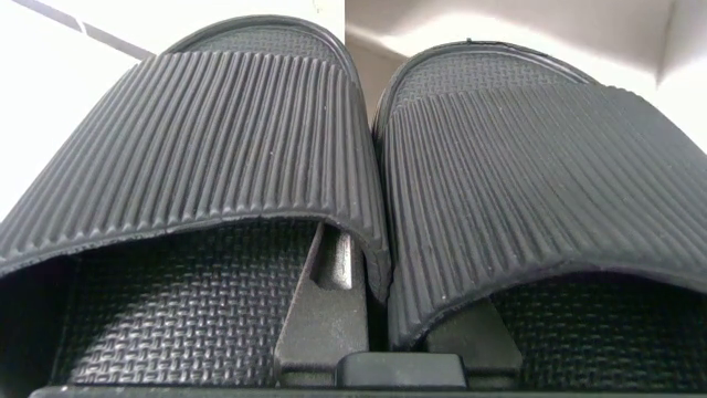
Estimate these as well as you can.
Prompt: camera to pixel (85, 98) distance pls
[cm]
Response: Approx. 112.3 centimeters.

